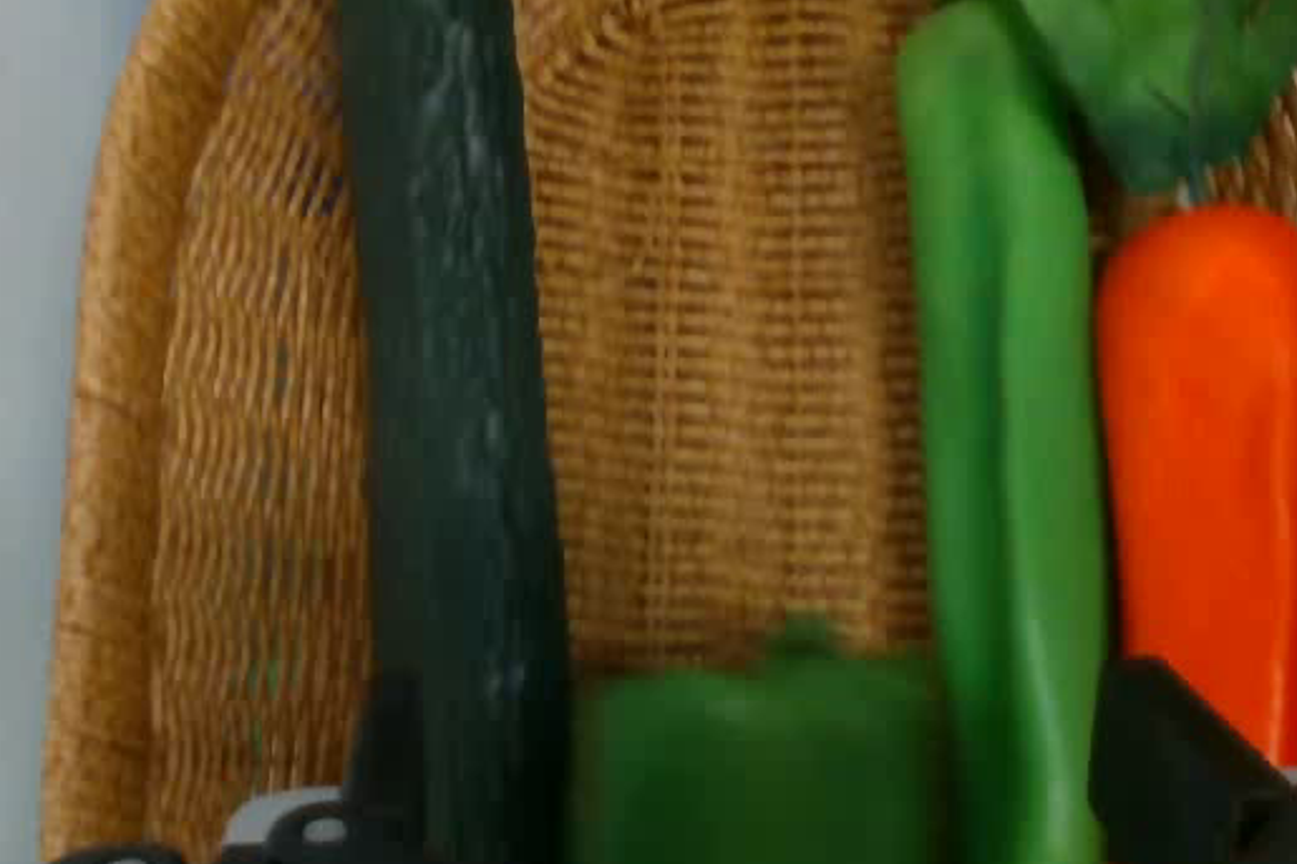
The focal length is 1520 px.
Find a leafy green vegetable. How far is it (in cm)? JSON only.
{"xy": [1159, 39], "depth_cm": 27.8}
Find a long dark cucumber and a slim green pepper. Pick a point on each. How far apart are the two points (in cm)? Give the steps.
Long dark cucumber: pixel (449, 439), depth ≈ 28.6 cm
Slim green pepper: pixel (1006, 439), depth ≈ 28.7 cm
Difference in the image plane ≈ 10.4 cm
Depth difference = 28.7 − 28.6 = 0.1 cm
Total distance = √(difference in the image plane² + depth difference²) = √(10.4² + 0.1²) = 10.4 cm
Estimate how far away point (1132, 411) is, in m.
0.278
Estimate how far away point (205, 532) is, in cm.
32.0
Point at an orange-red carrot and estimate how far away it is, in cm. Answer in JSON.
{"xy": [1210, 464], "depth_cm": 27.2}
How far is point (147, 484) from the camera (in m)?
0.311
